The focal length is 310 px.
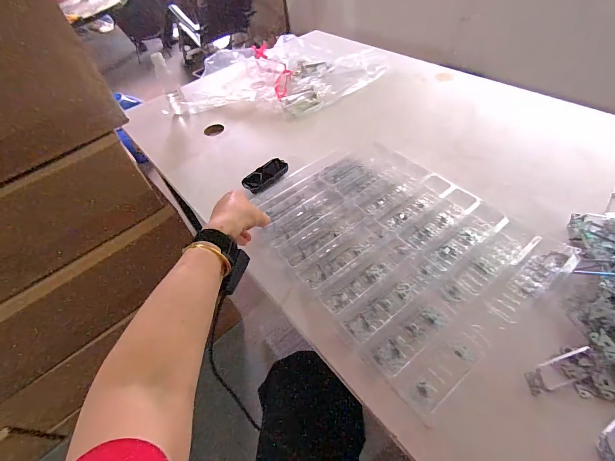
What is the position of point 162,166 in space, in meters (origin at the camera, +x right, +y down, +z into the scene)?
(-0.368, -0.165, 0.793)

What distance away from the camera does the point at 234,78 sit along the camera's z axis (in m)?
1.024

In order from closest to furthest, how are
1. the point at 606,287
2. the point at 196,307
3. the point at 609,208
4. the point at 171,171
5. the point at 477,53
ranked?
the point at 196,307 → the point at 606,287 → the point at 609,208 → the point at 171,171 → the point at 477,53

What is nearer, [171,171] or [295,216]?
[295,216]

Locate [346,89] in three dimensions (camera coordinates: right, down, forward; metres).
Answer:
(0.120, -0.433, 0.926)

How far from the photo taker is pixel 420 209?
0.569 meters

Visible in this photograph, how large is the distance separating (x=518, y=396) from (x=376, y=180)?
41.4 cm

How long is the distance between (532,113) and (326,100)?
547 millimetres

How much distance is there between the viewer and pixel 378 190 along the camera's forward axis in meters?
0.618

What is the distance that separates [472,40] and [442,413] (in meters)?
1.983

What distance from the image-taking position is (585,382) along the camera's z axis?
15.27 inches

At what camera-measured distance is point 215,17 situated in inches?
86.32

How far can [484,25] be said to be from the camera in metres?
1.600

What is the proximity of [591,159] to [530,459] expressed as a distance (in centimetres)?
61.9

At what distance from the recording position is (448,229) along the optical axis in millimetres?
527

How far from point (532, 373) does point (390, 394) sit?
0.182 m

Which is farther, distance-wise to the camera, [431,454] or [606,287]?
[606,287]

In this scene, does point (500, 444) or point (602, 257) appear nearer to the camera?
point (500, 444)

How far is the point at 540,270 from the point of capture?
0.458 metres

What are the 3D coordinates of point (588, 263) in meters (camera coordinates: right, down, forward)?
(0.440, 0.050, 0.473)

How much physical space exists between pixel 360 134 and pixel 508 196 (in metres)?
0.373

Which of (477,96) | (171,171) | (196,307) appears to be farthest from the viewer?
(477,96)

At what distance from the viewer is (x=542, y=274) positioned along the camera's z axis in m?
0.452
